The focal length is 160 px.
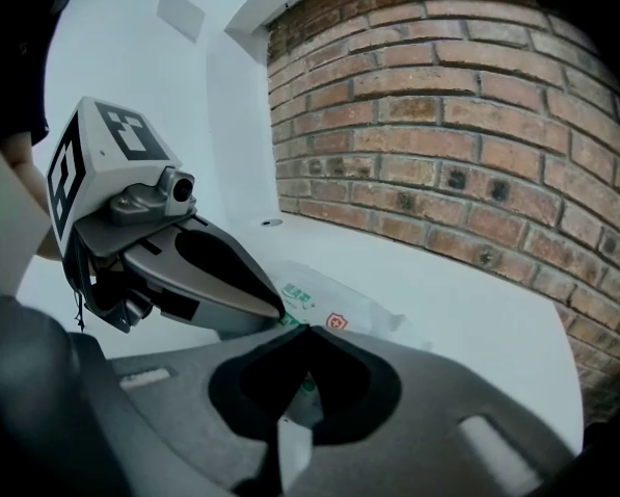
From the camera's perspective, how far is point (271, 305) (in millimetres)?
108

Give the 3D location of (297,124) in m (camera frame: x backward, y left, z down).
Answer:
(-0.376, 0.034, -0.352)

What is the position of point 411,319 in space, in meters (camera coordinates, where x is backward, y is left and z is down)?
(-0.171, -0.131, 0.091)

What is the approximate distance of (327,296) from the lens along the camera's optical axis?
0.14 m

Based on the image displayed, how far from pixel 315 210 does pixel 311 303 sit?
14.47 inches

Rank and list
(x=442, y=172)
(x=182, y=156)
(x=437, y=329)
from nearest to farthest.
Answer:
1. (x=437, y=329)
2. (x=442, y=172)
3. (x=182, y=156)

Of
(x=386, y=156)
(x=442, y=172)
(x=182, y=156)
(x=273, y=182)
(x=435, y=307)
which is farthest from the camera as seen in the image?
(x=273, y=182)

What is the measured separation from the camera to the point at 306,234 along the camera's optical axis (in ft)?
1.30

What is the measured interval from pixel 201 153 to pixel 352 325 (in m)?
0.54

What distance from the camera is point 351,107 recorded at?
0.884 ft

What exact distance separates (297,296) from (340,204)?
1.032ft

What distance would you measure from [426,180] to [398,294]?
215 millimetres

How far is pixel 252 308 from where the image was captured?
93 millimetres

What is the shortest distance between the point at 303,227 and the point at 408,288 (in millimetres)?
305

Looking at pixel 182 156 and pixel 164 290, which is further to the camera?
pixel 182 156

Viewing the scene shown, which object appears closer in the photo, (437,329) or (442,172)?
(437,329)

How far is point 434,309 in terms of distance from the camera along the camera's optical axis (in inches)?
6.97

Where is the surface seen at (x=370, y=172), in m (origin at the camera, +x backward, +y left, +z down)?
(-0.311, -0.131, -0.166)

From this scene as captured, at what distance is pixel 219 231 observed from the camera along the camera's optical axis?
0.443 feet

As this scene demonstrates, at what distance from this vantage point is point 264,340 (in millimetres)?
81

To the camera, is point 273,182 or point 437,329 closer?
point 437,329

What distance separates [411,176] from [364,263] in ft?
0.64

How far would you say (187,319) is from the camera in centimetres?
7.5
